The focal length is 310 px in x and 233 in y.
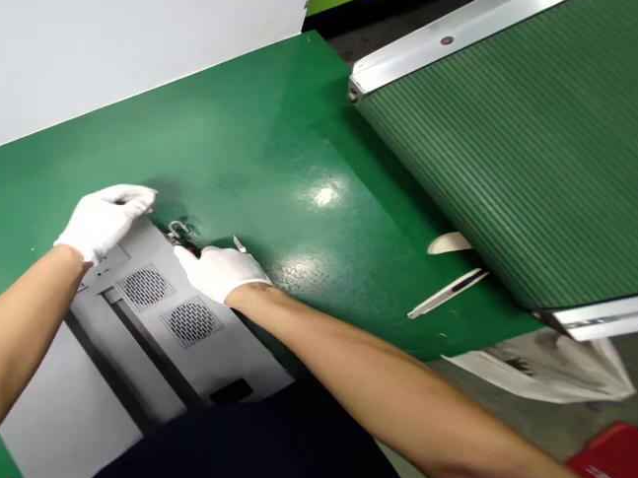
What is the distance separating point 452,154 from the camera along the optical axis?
0.457 metres

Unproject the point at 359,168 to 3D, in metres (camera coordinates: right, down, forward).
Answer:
(0.064, -0.157, 0.565)

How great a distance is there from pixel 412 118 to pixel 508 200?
0.174m

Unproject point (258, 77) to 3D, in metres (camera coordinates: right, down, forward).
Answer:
(-0.099, -0.387, 0.528)

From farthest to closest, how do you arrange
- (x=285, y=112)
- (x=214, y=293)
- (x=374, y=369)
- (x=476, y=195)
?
(x=285, y=112) → (x=476, y=195) → (x=214, y=293) → (x=374, y=369)

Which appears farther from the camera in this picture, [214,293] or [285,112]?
[285,112]

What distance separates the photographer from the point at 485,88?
43.6 cm

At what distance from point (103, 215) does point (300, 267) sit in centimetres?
31.9

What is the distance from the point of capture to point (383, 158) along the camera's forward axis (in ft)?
1.873

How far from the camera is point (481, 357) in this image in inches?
31.05

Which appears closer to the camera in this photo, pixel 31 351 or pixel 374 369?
pixel 31 351

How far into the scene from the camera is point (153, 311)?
1.399ft

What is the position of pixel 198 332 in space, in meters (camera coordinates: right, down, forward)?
(-0.165, 0.176, 0.436)

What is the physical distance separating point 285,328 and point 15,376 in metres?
0.251

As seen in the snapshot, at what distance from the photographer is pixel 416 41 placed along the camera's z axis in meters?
0.406

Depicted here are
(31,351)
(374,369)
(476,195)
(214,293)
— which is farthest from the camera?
(476,195)

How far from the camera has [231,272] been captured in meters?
0.398

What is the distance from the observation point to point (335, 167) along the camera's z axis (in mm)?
553

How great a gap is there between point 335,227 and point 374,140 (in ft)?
0.678

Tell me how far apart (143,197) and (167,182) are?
6.01 inches

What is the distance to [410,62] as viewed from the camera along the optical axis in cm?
41.5

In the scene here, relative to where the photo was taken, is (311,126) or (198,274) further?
(311,126)

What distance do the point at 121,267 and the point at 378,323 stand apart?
0.406m
